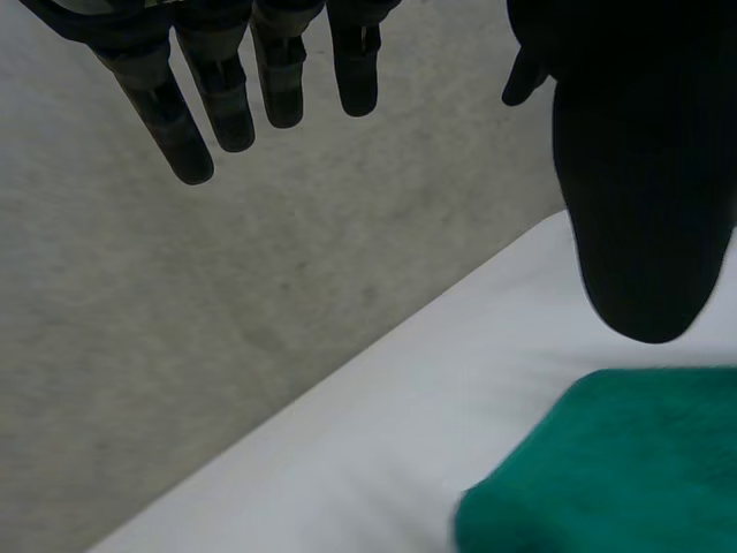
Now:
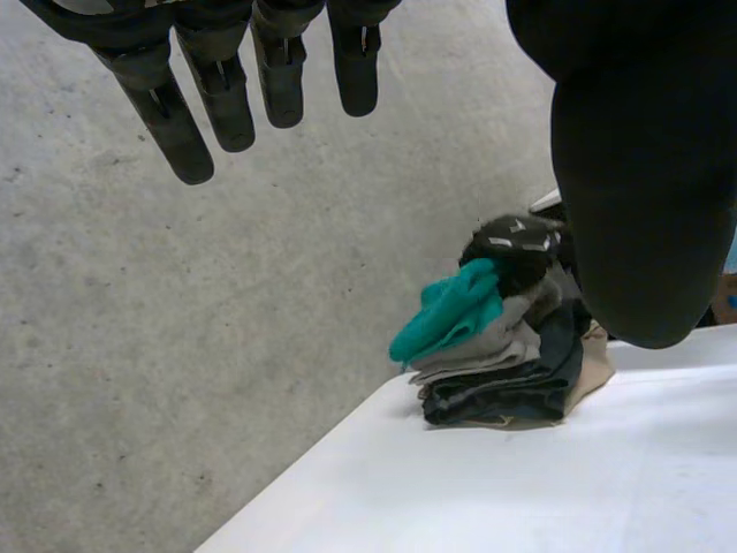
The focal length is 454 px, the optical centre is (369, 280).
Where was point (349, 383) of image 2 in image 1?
[506, 216]
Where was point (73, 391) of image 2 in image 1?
[256, 206]
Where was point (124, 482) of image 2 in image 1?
[305, 286]
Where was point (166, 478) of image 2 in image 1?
[338, 288]
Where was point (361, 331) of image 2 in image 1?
[518, 164]
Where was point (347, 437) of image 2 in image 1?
[505, 263]
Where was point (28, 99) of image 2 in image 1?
out of view
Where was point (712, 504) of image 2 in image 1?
out of view
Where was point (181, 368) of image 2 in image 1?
[343, 191]
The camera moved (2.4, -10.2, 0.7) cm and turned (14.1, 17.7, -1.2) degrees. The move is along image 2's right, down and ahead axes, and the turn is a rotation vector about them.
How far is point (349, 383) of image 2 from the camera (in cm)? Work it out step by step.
Same point in image 1: (506, 216)
Lens distortion: small
With the camera's turn undone = (506, 216) rotated by (-14.1, -17.7, 1.2) degrees = (361, 331)
Shift in y = 331 - 383 = -52 px
Pixels from centre = 331 - 280 = 51 px
Depth = (focal length * move down - pixels from centre * move ahead) / shift = (454 * (-10.2) - 51 * 0.7) / (-52) = (-4630.8 - 35.7) / (-52) = -4666.5 / (-52) = 89.7 cm
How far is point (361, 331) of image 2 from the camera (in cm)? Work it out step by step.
Same point in image 1: (518, 164)
Lens distortion: small
With the camera's turn undone = (518, 164) rotated by (-14.1, -17.7, 1.2) degrees = (371, 283)
Shift in y = 283 - 331 = -48 px
Pixels from centre = 283 - 280 = 3 px
Depth = (focal length * move down - pixels from centre * move ahead) / shift = (454 * (-10.2) - 3 * 0.7) / (-48) = (-4630.8 - 2.1) / (-48) = -4632.9 / (-48) = 96.5 cm
